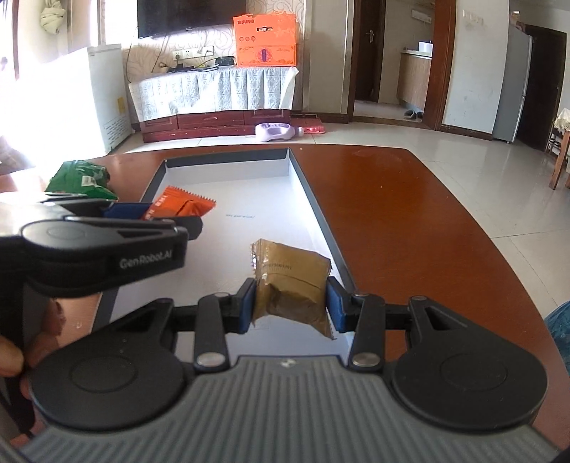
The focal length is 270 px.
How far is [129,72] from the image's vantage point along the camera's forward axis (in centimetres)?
187.4

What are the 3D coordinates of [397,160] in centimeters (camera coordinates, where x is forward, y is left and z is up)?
(43.9, -19.6, 10.8)

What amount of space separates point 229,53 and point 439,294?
2.35 metres

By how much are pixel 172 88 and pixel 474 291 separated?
6.766 ft

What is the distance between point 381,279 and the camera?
22.5 centimetres

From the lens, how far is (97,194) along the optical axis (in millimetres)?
268

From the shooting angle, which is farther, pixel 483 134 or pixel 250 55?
pixel 483 134

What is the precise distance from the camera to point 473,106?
2.20 metres

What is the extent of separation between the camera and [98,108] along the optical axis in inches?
58.82

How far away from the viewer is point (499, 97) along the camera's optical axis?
2.10 m

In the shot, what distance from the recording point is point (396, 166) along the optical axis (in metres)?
0.42

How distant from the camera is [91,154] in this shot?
166.2cm

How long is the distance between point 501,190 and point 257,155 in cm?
183.7

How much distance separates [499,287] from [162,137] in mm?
2221

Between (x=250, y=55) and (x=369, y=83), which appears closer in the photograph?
(x=250, y=55)

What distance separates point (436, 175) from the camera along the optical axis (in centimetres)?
149.4

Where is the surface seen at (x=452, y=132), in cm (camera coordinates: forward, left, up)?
(240.0, -181.2, 97.6)

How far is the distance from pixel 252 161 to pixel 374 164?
20.2 centimetres

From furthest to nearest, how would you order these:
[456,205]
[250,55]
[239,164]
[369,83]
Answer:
[369,83], [250,55], [239,164], [456,205]

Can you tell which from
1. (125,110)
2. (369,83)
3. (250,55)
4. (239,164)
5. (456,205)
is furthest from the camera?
(369,83)

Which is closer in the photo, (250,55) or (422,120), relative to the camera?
(250,55)

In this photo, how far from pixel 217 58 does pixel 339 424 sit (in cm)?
238.5

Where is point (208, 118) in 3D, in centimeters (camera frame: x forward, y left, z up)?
(183.6, 59.3, 77.4)
